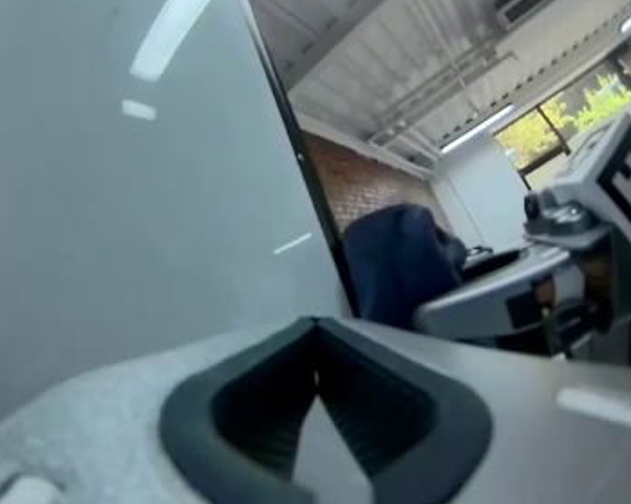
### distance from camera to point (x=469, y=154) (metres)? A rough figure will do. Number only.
3.9

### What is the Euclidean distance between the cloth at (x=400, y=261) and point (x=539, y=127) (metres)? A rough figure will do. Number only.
5.3

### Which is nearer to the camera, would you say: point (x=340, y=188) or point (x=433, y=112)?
point (x=340, y=188)

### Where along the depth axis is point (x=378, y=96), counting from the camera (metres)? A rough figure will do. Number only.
2.5

